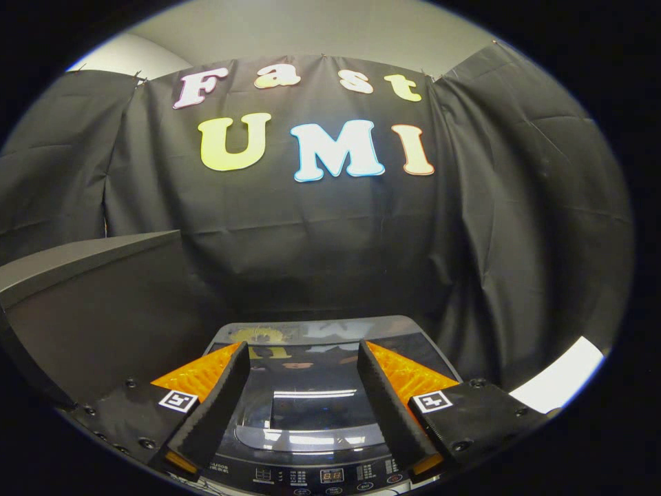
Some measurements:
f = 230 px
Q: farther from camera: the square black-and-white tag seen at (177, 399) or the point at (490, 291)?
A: The point at (490, 291).
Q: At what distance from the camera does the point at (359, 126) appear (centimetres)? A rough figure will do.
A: Approx. 82 cm.
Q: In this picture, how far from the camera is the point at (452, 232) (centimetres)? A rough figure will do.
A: Approx. 88 cm.
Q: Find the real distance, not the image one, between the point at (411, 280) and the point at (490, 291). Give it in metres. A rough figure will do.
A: Approx. 0.36 m.
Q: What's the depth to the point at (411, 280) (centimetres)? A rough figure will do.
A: Approx. 93 cm.
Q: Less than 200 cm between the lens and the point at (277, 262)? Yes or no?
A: Yes.
